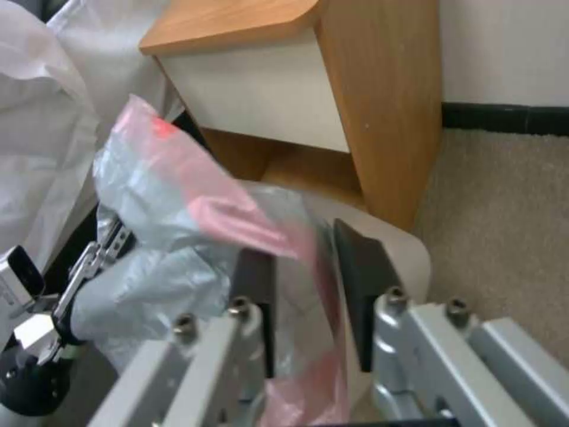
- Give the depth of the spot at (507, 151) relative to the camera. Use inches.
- It's roughly 24.0 in from the lens.
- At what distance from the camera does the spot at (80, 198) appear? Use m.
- Roughly 0.510 m.
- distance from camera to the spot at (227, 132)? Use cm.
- 69.3 cm, roughly.
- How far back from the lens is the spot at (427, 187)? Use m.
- About 0.665 m.
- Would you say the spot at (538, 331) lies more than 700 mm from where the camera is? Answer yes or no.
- No.
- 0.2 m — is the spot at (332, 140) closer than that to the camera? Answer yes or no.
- No.
